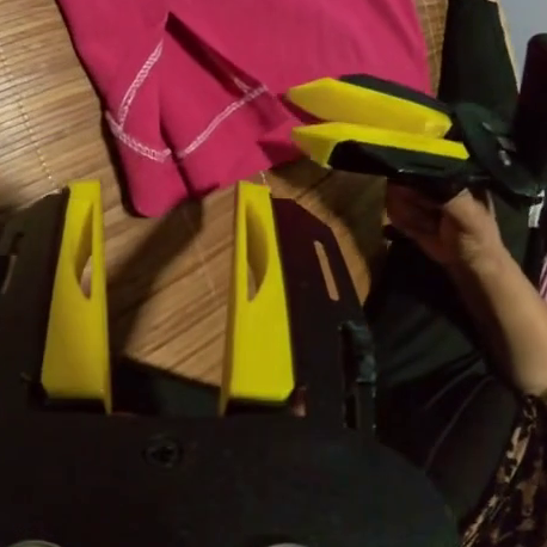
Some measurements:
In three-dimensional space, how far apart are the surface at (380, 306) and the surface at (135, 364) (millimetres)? 366
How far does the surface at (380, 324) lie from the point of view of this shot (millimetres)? 498
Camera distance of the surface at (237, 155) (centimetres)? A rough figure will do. 27
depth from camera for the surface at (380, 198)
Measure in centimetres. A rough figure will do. 46
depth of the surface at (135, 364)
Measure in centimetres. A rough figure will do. 26
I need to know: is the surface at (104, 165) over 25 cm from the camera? No.
